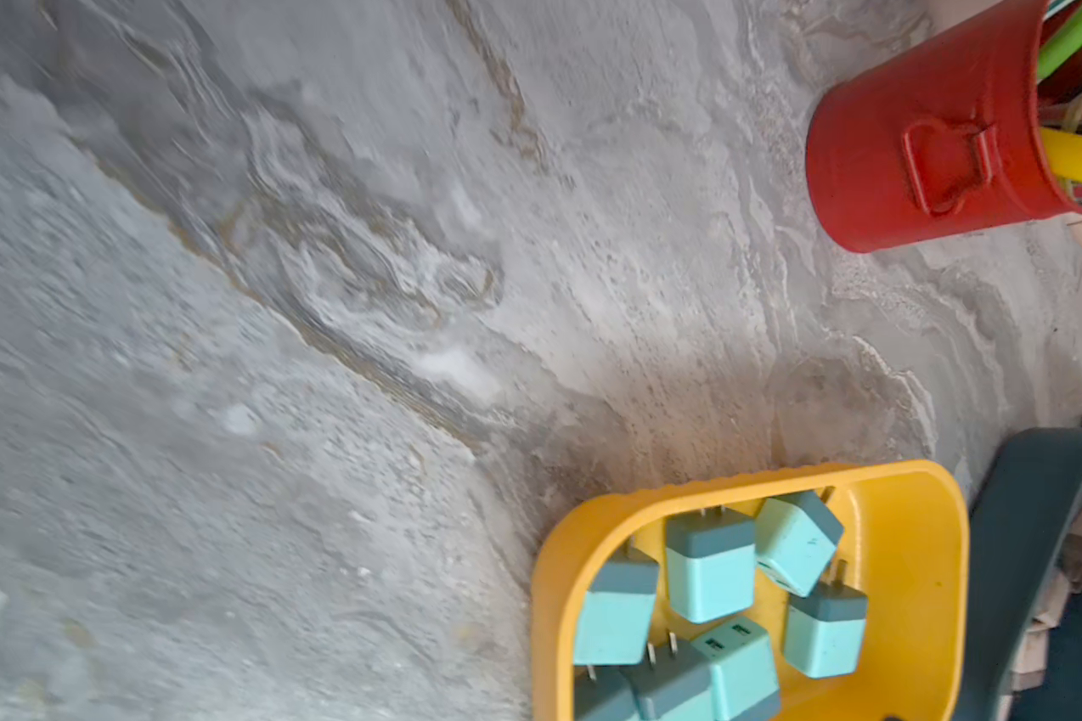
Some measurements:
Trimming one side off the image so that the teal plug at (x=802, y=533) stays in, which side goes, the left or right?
left
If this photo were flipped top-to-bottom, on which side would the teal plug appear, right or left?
right
